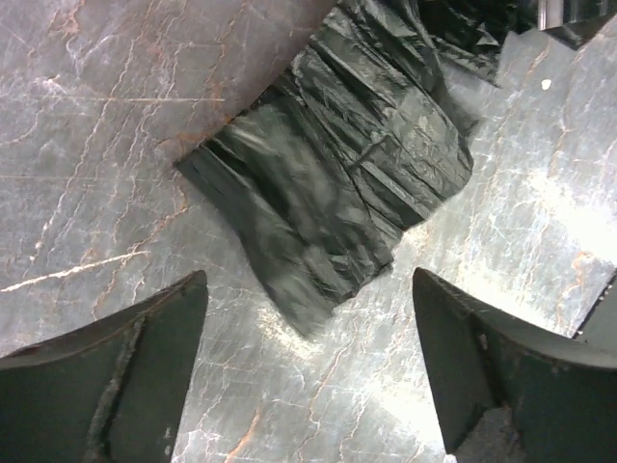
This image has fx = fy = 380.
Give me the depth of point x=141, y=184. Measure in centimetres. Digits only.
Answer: 19.4
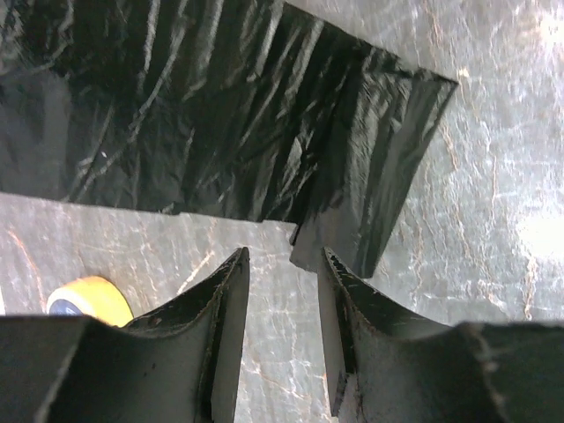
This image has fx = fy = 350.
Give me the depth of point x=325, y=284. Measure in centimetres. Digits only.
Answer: 11.6
